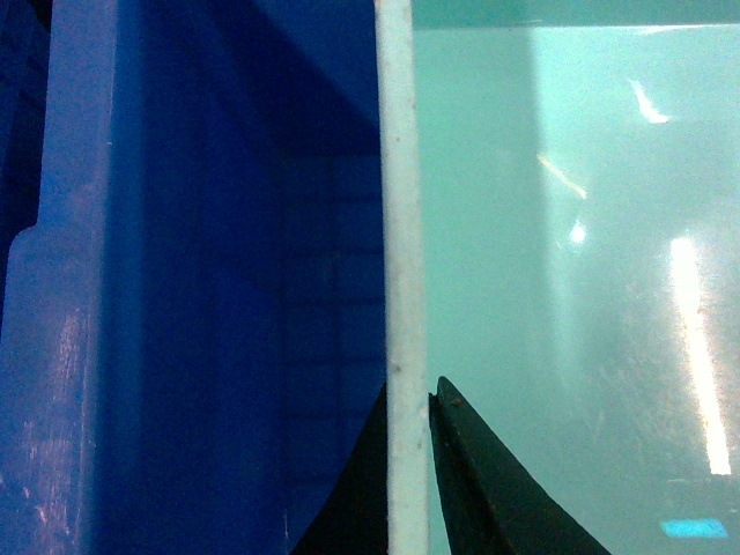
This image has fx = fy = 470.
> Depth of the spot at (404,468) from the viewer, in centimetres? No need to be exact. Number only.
7
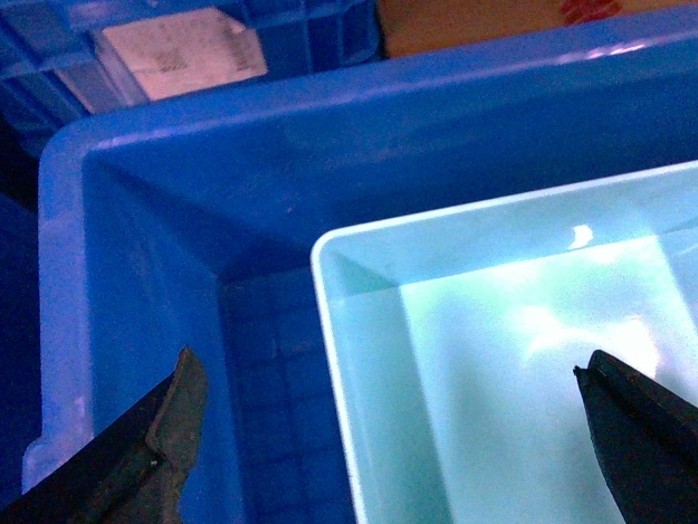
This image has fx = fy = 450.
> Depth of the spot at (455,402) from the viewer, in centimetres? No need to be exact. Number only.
29
